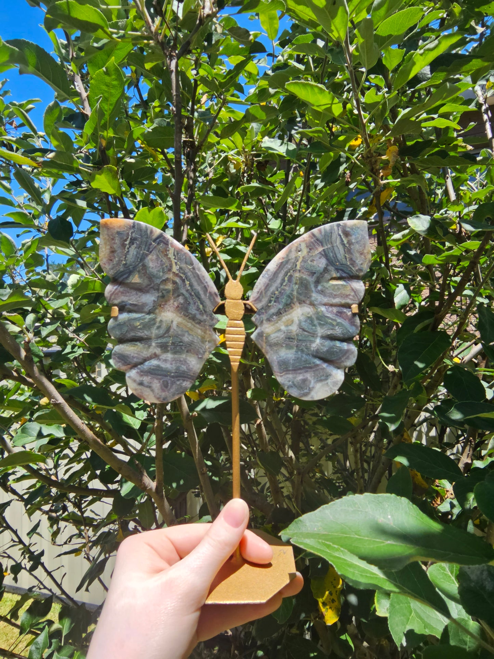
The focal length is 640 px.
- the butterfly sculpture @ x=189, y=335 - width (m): 0.145
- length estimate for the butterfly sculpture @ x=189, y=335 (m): 0.210
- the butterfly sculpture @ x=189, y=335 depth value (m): 0.374
